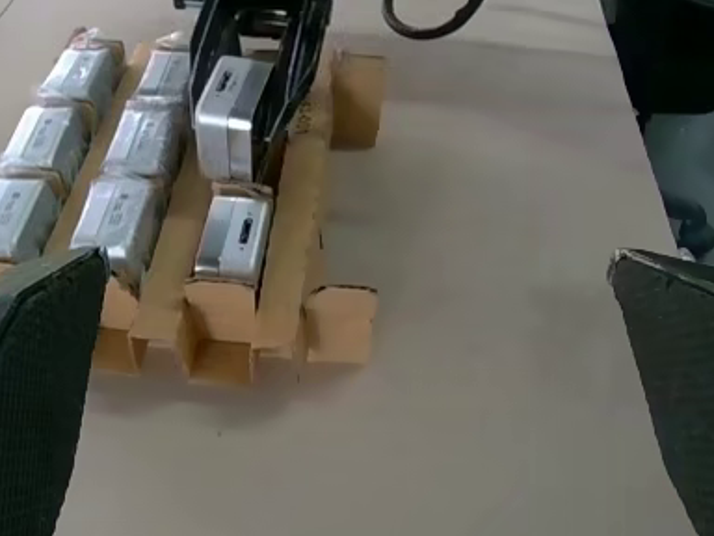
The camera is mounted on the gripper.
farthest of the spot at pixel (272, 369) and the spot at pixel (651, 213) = The spot at pixel (651, 213)
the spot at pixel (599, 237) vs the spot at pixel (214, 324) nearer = The spot at pixel (214, 324)
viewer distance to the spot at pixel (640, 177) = 35.1 cm
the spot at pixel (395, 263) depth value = 30.9 cm
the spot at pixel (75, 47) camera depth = 33.8 cm
